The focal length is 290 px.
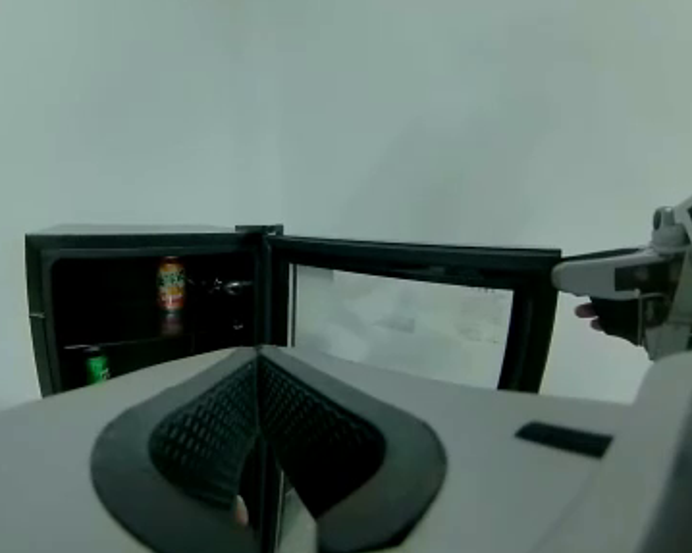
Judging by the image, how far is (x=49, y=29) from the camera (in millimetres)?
281

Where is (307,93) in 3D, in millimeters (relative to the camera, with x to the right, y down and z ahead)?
(-90, -551, 769)

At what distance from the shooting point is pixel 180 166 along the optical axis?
0.709 meters

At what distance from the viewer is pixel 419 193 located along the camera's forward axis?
0.709m

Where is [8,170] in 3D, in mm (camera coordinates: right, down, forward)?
(-717, -185, 325)

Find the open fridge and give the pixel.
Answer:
[139,301]

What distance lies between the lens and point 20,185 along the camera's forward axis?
0.357 metres

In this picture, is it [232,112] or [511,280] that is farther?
[232,112]

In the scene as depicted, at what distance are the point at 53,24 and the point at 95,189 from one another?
470 millimetres

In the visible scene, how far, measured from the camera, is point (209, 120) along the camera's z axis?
2.490 feet

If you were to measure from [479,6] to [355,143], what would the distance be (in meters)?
0.471

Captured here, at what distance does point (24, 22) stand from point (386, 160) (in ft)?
3.313

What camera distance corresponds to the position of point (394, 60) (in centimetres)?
64.4

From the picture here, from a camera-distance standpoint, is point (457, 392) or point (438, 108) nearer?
point (457, 392)

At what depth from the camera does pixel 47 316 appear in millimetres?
257

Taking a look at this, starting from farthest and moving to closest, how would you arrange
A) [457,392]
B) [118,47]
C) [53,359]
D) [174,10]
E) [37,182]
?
1. [174,10]
2. [118,47]
3. [37,182]
4. [53,359]
5. [457,392]

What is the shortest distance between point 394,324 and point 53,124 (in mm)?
822

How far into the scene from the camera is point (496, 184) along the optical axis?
62.5 centimetres
